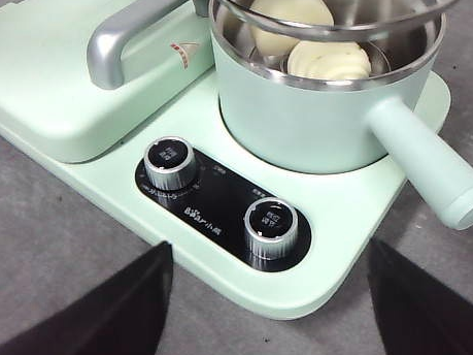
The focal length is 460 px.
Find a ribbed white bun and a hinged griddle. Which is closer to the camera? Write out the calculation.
Ribbed white bun: pixel (332, 61), depth ≈ 30.5 cm
Hinged griddle: pixel (56, 63), depth ≈ 34.8 cm
Compare the depths: 30.5 < 34.8
Answer: ribbed white bun
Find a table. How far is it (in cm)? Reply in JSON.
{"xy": [14, 239], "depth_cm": 34.9}
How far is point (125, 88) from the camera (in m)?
0.332
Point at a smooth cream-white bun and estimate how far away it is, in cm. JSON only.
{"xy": [291, 8], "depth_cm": 33.6}
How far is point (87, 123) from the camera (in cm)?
31.4
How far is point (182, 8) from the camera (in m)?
0.381
